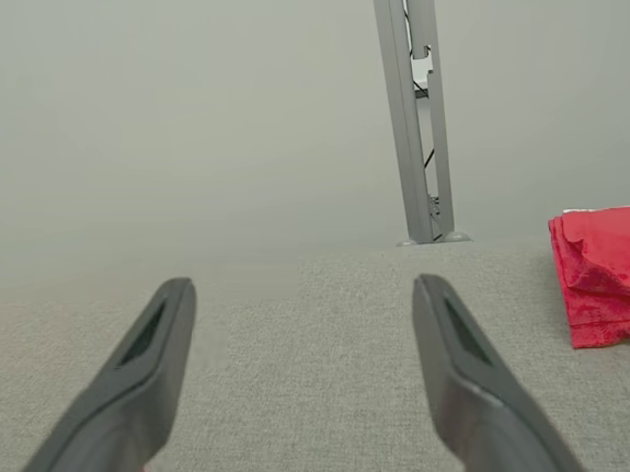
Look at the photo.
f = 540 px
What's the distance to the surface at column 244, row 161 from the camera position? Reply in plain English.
From the viewpoint of this photo, the surface at column 244, row 161 is 78.2cm away.
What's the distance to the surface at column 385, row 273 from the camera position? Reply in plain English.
From the viewpoint of this photo, the surface at column 385, row 273 is 44.1cm away.
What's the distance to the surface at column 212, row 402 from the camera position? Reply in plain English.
From the viewpoint of this photo, the surface at column 212, row 402 is 32.1cm away.
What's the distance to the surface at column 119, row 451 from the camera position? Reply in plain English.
From the viewpoint of this photo, the surface at column 119, row 451 is 7.7cm away.
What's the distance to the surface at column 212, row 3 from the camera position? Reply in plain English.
From the viewpoint of this photo, the surface at column 212, row 3 is 70.6cm away.
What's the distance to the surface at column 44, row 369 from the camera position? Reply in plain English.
From the viewpoint of this photo, the surface at column 44, row 369 is 41.2cm away.
